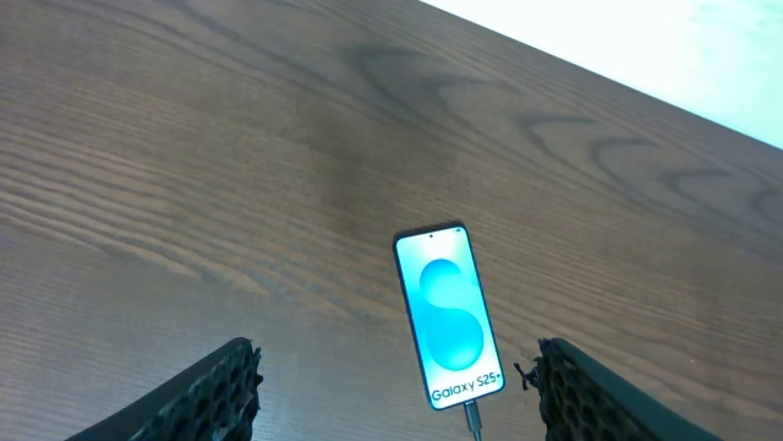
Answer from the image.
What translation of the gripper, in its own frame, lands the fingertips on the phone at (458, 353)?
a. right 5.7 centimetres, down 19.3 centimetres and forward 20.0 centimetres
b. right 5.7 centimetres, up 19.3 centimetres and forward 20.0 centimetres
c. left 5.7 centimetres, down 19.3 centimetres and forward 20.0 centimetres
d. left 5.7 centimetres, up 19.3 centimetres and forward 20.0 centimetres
a.
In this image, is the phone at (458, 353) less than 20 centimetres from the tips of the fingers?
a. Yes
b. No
b.
